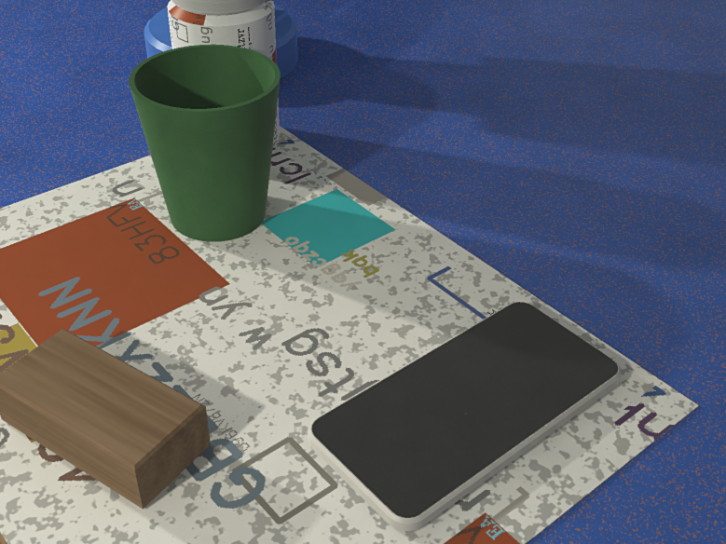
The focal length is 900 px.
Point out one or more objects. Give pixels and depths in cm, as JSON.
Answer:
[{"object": "cup", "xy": [212, 142], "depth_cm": 49.8}, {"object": "block", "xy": [102, 415], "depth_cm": 39.9}, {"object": "phone", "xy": [460, 413], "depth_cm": 43.3}]

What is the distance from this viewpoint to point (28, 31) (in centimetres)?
79.2

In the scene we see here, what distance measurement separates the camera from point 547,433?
1.412 ft

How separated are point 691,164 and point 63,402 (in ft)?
1.50

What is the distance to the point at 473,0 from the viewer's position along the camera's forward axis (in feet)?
2.86

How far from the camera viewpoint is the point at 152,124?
0.50m

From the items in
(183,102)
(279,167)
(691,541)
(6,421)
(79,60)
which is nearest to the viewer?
(691,541)

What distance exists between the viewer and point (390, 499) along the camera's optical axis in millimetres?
392

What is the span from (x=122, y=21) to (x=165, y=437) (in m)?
0.53

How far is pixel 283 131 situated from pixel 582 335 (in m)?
0.28

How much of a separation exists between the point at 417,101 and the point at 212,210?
0.782 feet

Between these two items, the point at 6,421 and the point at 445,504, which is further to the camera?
the point at 6,421

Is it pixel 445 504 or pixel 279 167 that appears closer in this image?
pixel 445 504

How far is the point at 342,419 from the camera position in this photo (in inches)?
16.85

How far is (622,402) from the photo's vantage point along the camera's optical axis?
1.483 feet

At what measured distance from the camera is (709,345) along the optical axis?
489 millimetres

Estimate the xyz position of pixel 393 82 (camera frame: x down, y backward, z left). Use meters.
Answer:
(-0.154, -0.730, -0.025)

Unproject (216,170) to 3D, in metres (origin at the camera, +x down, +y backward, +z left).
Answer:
(-0.058, -0.512, 0.084)
